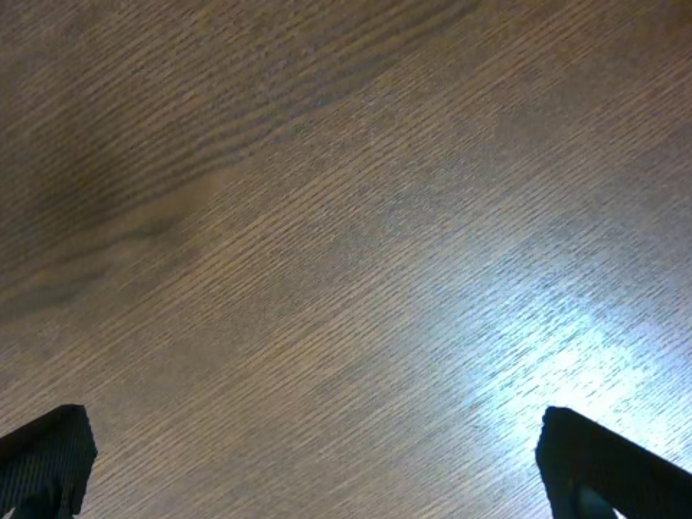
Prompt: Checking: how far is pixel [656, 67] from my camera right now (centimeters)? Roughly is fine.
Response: 22 cm.

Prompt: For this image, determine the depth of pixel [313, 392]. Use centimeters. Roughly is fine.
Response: 21 cm.

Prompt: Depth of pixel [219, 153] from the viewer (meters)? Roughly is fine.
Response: 0.20 m.

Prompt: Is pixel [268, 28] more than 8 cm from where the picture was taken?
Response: Yes.

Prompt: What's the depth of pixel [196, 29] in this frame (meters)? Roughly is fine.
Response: 0.19 m.

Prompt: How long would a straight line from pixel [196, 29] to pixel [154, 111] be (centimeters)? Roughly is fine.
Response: 4 cm.

